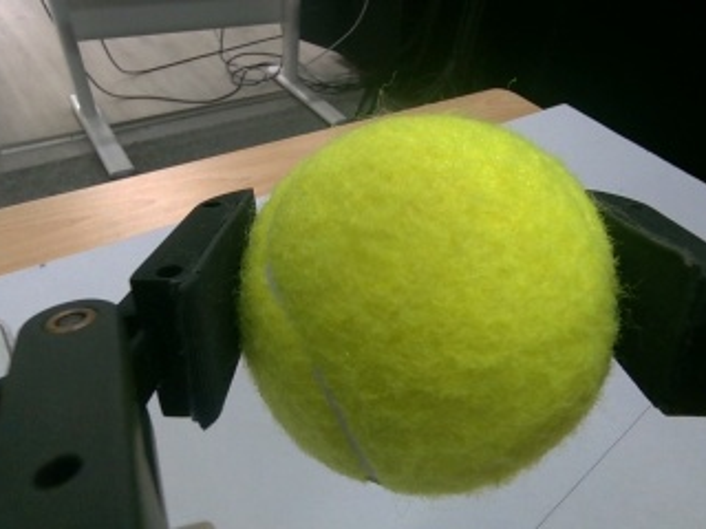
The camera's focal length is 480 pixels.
Which is further into the scene, the tennis ball at column 426, row 303 or the point at column 29, row 261? Reply in plain English. The point at column 29, row 261 is deeper.
Which is further into the scene, the point at column 632, row 402 or the point at column 515, row 252? Reply in plain English. The point at column 632, row 402 is deeper.
Which is further into the scene, the point at column 365, row 448 or the point at column 228, row 159? Reply in plain English. The point at column 228, row 159 is deeper.
Which is further into the scene, the point at column 153, row 60 or the point at column 457, row 322? Reply in plain English. The point at column 153, row 60 is deeper.
The point at column 228, row 159 to the point at column 632, row 402, how far? Use cm. Reply in plain English. Around 39.6 cm.
Could you tell me how far apart the tennis ball at column 426, row 303 and the point at column 515, row 252 really are? Use cm. Reply in plain English. Around 1.6 cm.
